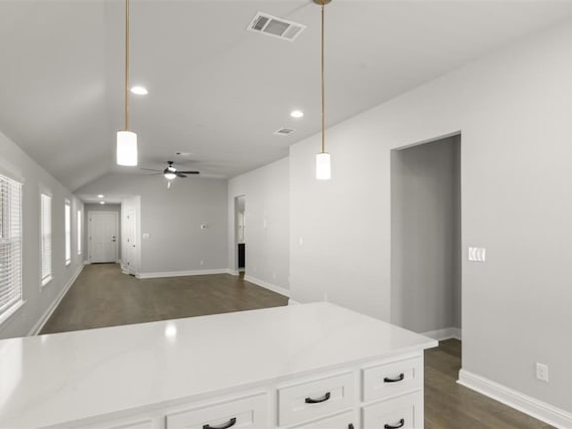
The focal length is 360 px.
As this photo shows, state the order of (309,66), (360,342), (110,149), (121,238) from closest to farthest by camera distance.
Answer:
(360,342) → (309,66) → (110,149) → (121,238)

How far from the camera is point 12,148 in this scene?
359 centimetres

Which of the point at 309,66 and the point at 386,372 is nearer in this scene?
the point at 386,372

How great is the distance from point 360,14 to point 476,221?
1.94 meters

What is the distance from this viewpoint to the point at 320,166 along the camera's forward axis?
7.74 feet

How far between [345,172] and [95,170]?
568 cm

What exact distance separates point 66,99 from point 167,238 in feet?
23.0

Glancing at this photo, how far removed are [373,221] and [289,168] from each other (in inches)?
114

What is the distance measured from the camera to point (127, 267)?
11.2m

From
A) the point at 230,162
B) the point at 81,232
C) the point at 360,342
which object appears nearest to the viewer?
the point at 360,342

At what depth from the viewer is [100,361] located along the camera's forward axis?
1.50 metres

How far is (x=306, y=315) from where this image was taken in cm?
223

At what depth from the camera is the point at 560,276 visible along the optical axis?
101 inches

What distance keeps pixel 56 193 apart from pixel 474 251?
22.1 feet

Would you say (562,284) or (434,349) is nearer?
(562,284)

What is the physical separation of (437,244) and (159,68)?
143 inches

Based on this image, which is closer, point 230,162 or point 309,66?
point 309,66

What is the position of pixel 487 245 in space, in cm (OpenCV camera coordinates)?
(168, 26, 305)

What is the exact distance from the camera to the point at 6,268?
3.55m

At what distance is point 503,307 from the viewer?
116 inches

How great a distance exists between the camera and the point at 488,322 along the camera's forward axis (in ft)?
9.97

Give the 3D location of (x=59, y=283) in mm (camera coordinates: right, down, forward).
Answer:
(-4354, 1328, 6908)

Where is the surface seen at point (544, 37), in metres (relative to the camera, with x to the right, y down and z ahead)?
(1.87, -1.28, 2.66)
